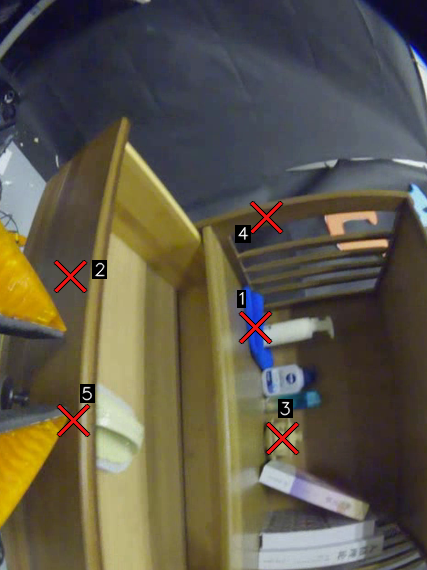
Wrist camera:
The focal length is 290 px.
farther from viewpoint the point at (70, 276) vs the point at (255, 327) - the point at (255, 327)
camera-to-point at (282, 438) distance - 50.6 cm
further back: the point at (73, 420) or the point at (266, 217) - the point at (266, 217)
